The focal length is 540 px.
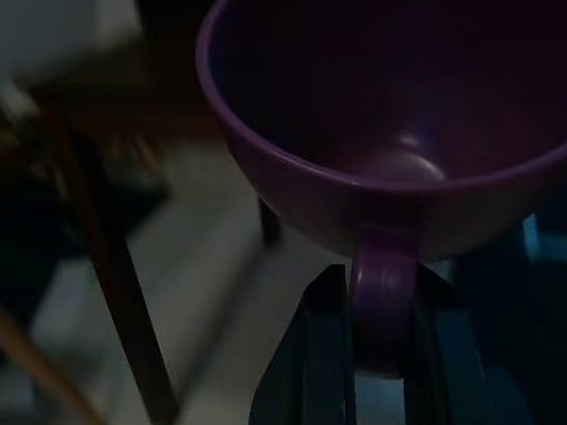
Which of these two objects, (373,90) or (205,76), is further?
(373,90)

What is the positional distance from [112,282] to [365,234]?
79.6 centimetres

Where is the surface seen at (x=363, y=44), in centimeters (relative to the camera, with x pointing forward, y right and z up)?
(16.2, 2.4, 5.1)

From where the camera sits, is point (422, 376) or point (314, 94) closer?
point (422, 376)

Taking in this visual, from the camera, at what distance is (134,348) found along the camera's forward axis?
905 mm

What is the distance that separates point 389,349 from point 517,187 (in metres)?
0.036

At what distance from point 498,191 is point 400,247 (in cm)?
2.0

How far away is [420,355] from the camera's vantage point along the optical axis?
82 millimetres

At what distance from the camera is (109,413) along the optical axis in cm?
108.2

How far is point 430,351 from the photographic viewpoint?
7.9cm

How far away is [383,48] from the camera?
162mm

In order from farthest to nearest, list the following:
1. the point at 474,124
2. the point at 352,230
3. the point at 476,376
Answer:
1. the point at 474,124
2. the point at 352,230
3. the point at 476,376

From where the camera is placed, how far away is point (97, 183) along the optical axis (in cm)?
76.3

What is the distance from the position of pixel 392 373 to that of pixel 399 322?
1.7 cm

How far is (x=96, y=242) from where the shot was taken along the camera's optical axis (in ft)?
2.640

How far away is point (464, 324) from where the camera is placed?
84 mm

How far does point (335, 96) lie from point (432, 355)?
108 millimetres

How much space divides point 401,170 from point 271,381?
0.332ft

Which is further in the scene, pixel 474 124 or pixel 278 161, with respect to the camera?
pixel 474 124

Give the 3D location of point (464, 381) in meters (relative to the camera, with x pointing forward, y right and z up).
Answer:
(0.073, 0.025, -0.023)

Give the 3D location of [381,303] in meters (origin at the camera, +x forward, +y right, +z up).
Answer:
(0.089, 0.016, -0.015)

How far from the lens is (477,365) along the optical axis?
7.6 cm

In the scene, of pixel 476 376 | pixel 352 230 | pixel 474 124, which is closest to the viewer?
pixel 476 376
